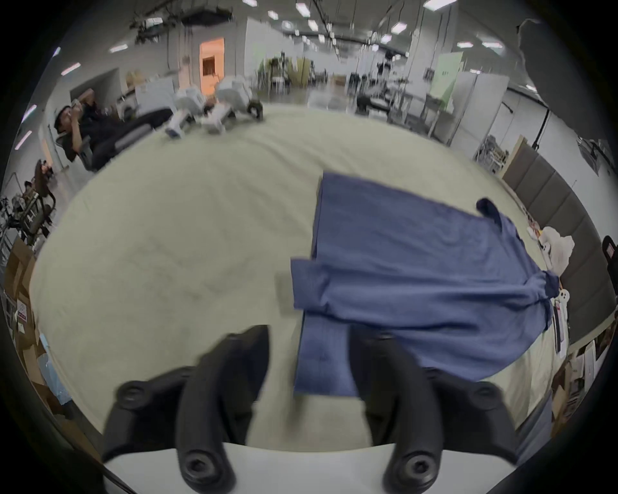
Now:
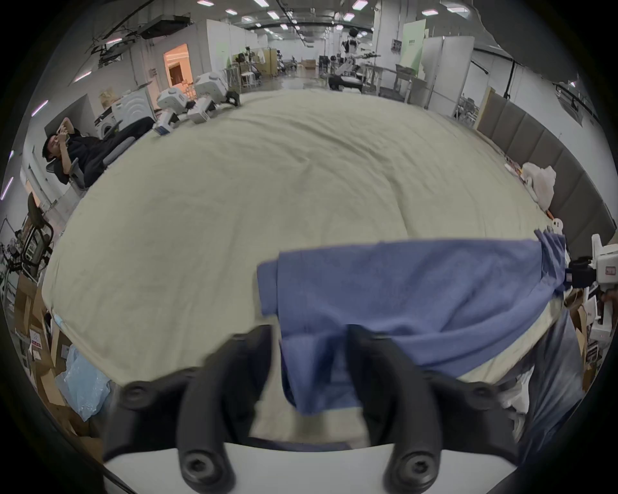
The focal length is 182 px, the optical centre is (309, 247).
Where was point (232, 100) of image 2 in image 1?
[254, 111]
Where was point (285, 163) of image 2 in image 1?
[302, 239]
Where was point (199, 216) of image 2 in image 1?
[186, 309]
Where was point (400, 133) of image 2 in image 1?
[436, 193]
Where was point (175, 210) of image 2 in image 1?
[159, 283]
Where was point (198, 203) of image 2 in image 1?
[186, 284]
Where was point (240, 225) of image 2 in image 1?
hidden
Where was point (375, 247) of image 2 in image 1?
hidden
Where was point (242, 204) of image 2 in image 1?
[240, 306]
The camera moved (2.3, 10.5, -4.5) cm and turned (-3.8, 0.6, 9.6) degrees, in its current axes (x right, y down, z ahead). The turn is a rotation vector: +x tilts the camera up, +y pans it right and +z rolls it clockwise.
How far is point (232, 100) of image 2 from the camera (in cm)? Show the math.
Match in image 1: (254, 111)
Lens distortion: too large to triangulate
Depth by eye ≈ 51.2 cm
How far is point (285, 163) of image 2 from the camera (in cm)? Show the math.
Match in image 1: (302, 239)
Lens distortion: too large to triangulate
Depth by eye ≈ 25.3 cm
